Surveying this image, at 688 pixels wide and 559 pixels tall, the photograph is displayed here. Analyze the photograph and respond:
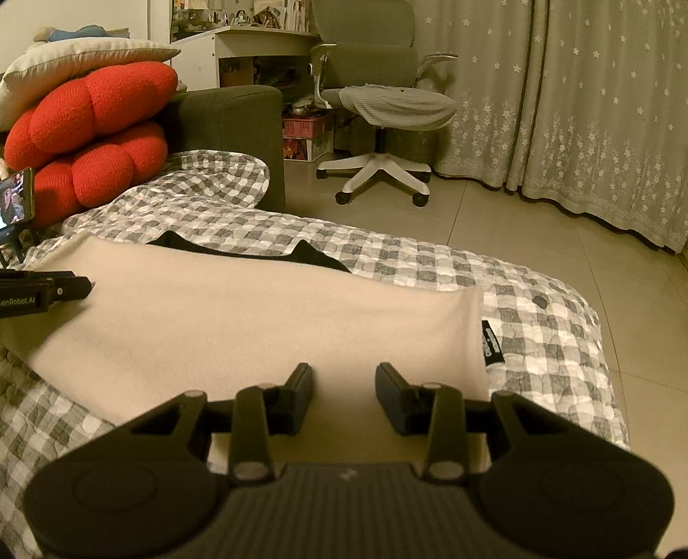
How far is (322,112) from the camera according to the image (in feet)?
5.792

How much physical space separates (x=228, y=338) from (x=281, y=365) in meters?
0.041

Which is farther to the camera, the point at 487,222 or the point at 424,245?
the point at 487,222

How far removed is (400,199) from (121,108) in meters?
1.201

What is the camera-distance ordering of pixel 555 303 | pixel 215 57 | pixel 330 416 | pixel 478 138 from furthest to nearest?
pixel 478 138
pixel 215 57
pixel 555 303
pixel 330 416

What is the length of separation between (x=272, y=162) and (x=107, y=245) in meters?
0.495

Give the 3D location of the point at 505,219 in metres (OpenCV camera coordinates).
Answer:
(0.722, -0.276, 1.352)

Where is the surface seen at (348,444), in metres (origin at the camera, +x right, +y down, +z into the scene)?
(0.002, 0.072, 0.132)

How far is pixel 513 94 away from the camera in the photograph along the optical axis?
1.289 m

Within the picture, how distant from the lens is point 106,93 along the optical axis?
0.368 metres

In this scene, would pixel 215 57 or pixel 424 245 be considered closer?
pixel 424 245

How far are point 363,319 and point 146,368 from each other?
0.449ft

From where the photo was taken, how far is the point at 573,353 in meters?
0.208

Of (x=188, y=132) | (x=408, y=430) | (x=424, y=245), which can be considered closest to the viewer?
(x=408, y=430)

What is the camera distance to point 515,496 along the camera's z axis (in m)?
0.042

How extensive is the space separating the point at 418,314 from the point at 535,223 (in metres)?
1.459

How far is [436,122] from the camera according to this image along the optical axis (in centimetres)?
119.1

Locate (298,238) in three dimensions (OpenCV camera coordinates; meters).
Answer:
(-0.047, -0.042, 0.336)

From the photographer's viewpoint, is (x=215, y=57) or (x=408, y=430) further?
(x=215, y=57)

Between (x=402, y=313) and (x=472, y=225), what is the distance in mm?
1208

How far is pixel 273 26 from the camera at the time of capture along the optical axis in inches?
56.37

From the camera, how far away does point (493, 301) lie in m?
0.252

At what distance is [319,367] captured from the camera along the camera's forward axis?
0.176 m
